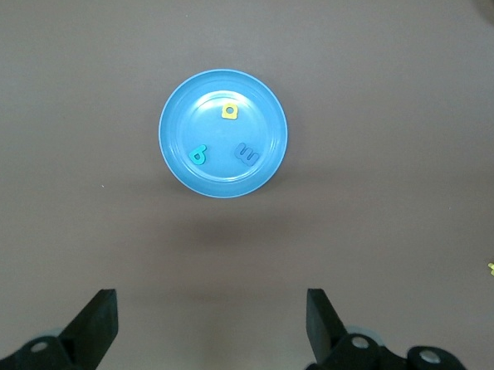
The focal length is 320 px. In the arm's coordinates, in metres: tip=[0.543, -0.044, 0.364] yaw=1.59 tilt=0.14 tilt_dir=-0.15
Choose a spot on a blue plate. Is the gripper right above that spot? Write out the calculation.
Blue plate: at (222, 125)
Where the gripper would land: (232, 162)
Error right in the image ≈ -0.014 m
Error up in the image ≈ 0.058 m
Image right, in the arm's axes = (cos(yaw), sin(yaw)) = (cos(1.59), sin(1.59)) = (-0.019, 1.000)
Image up, in the arm's axes = (-sin(yaw), cos(yaw)) = (-1.000, -0.019)
Move = error right × image right + error up × image up = -0.014 × (-0.019, 1.000) + 0.058 × (-1.000, -0.019) = (-0.058, -0.015) m
Target = tip + move = (0.543, -0.044) + (-0.058, -0.015) = (0.485, -0.059) m
Distance to move = √((-0.058)² + (-0.015)²) = 0.060 m
Lined up (within 0.02 m)? 0.060 ≥ 0.02, so no
